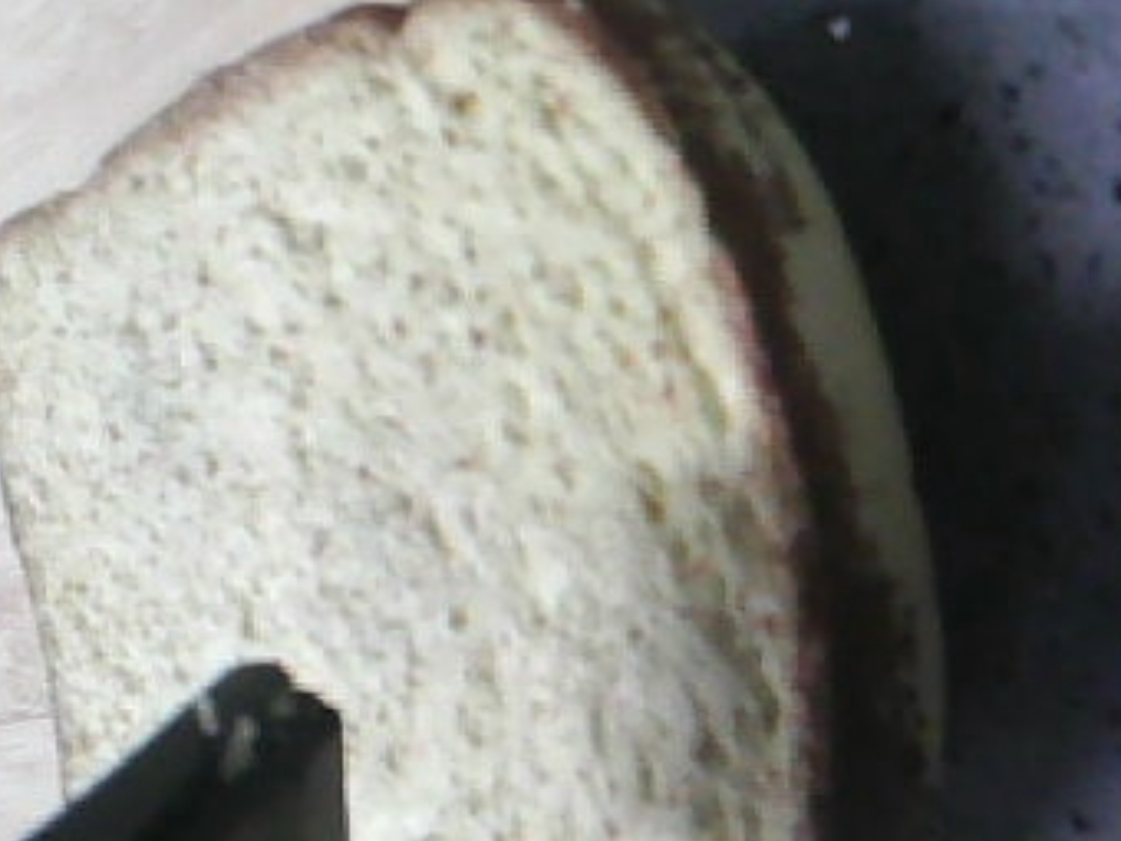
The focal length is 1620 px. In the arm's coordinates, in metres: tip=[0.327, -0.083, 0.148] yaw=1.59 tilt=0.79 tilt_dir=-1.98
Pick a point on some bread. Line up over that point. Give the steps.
Bread: pixel (433, 374)
Where the gripper would land: (1094, 651)
Gap right in the picture ~ -0.055 m
Gap up in the picture ~ 0.025 m
Picture right, in the arm's axes = (cos(yaw), sin(yaw)) = (cos(1.59), sin(1.59)) = (-0.019, 1.000)
Picture up, in the arm's axes = (-sin(yaw), cos(yaw)) = (-1.000, -0.019)
Move = gap right * picture right + gap up * picture up = -0.055 * (-0.019, 1.000) + 0.025 * (-1.000, -0.019) = (-0.024, -0.055) m
Target = tip + move = (0.327, -0.083) + (-0.024, -0.055) = (0.303, -0.138) m
Distance to move = sqrt((-0.024)**2 + (-0.055)**2) = 0.060 m
Already lined up (within 0.02 m)? 0.060 >= 0.02, so no
